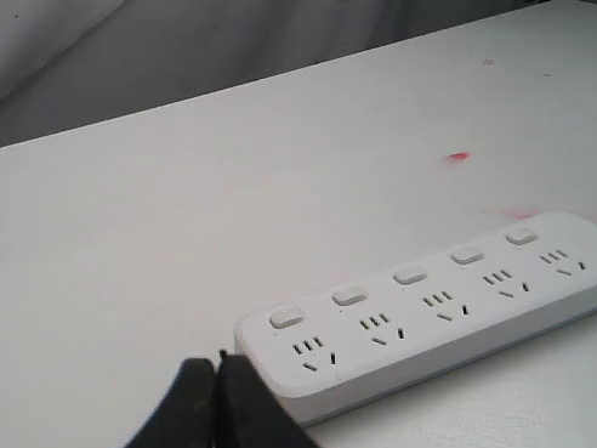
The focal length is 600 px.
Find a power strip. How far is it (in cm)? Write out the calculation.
Location: (419, 308)
Opposite edges: (409, 262), (446, 369)
Size in pixels = √((446 - 409)² + (369 - 262)²) = 113 px
Physical size ≈ 6.9 cm
Distance from the camera = focal length × physical size / size in pixels = 600 × 6.9 / 113 = 36.6 cm
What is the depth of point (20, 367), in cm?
36.9
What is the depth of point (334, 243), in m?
0.442
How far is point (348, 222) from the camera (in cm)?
46.2
